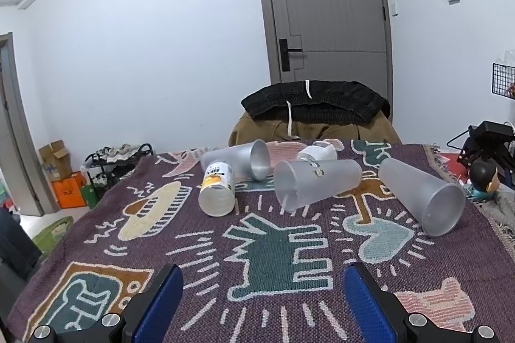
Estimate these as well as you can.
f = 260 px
Operator: Measure the width of the yellow-labelled cup from the image. (Unit: metres) No need to be exact.
Robot: 0.06
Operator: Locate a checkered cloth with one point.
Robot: not in this picture
Operator: Find a dark garment. Give the pixel, then the depth in metres.
Robot: (314, 104), 0.80m
Operator: Check whether the camera can see a grey cup.
Robot: yes
Operator: From the camera, how far is the small white cup at (316, 151), in metres? No need to be exact.
Robot: 0.50
